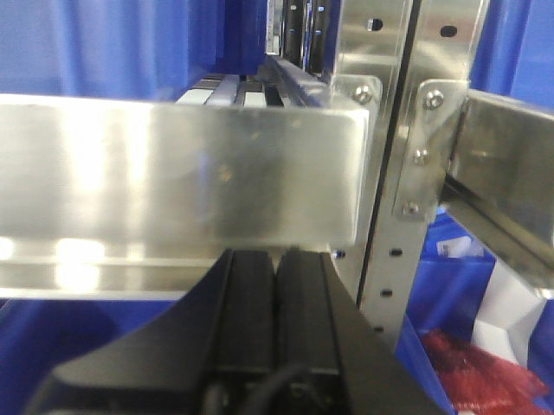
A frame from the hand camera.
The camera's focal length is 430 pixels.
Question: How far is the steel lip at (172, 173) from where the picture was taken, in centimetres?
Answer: About 18.8 centimetres

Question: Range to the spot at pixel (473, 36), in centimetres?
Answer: About 30.5 centimetres

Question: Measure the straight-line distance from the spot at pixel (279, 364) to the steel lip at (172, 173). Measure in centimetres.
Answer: About 13.1 centimetres

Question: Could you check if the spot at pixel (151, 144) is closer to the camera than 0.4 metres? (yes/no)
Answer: Yes

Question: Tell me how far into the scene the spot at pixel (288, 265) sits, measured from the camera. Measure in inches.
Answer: About 4.0 inches

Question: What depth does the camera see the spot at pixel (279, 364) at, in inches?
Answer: About 2.7 inches

